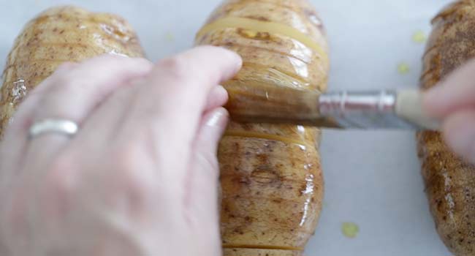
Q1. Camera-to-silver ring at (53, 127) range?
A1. about 13.7 in

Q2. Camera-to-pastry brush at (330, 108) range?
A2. about 15.4 in

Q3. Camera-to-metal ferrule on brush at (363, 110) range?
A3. about 14.7 in

